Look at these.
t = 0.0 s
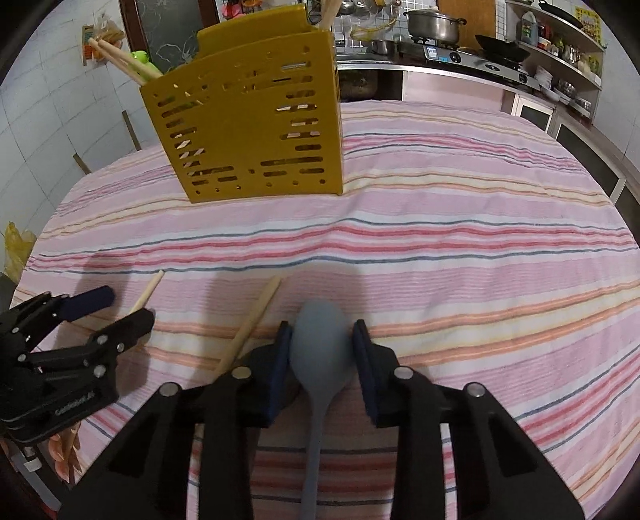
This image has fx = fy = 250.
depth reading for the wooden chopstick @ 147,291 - 154 mm.
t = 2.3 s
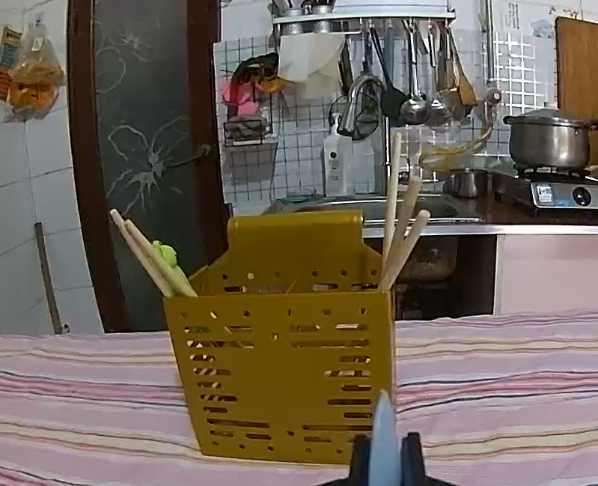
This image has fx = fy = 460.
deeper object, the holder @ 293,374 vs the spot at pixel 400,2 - The spot at pixel 400,2.
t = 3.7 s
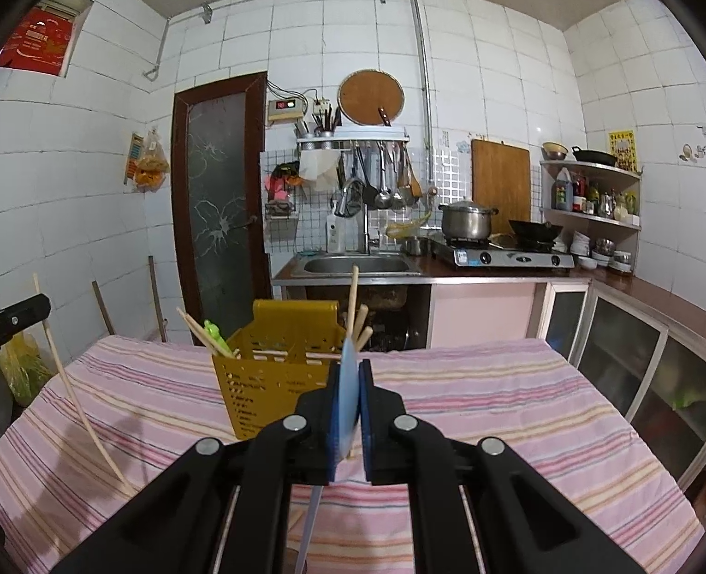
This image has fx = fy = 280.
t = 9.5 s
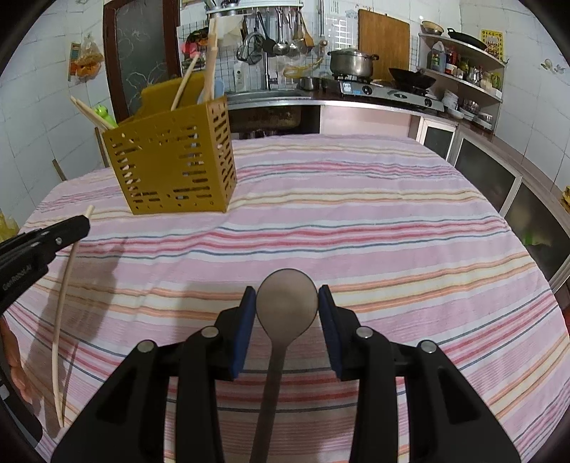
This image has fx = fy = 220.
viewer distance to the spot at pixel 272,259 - 195 mm.
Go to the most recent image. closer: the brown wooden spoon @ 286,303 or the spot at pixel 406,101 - The brown wooden spoon @ 286,303.
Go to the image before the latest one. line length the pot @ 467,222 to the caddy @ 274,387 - 1140 mm.
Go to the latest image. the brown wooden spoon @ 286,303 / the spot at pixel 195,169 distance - 181 mm.
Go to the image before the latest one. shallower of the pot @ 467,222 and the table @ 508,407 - The table.
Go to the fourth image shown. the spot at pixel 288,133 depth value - 1081 mm.
